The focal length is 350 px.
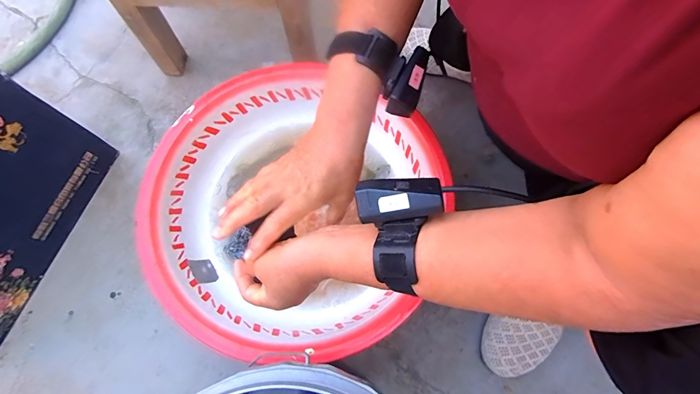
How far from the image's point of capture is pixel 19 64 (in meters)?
0.657

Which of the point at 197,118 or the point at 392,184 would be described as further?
the point at 197,118

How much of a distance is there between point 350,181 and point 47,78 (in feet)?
2.171

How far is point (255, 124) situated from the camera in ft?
1.874

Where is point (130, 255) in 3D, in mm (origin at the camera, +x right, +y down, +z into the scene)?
(-344, 91, 557)

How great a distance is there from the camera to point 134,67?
2.184ft

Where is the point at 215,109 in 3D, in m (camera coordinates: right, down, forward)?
(-0.194, -0.127, 0.512)

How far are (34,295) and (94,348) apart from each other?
128mm

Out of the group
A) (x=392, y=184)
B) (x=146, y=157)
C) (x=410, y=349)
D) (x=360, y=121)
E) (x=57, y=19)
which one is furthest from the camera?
(x=57, y=19)

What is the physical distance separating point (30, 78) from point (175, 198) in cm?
43.5

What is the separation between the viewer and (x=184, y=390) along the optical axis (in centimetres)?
48.5

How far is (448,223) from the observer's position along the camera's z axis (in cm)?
28.3

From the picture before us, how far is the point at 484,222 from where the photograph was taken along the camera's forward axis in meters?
0.269

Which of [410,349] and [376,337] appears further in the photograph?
[410,349]

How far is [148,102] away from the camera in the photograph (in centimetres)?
64.5

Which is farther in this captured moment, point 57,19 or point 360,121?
point 57,19

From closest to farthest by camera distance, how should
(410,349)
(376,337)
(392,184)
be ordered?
(392,184), (376,337), (410,349)

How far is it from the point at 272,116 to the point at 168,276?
0.286m

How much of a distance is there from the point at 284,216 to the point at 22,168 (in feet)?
1.257

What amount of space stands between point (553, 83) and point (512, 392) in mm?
464

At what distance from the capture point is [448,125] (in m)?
0.633

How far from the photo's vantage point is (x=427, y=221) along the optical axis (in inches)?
11.62

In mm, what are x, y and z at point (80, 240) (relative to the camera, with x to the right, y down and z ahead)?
(-432, 70, 567)
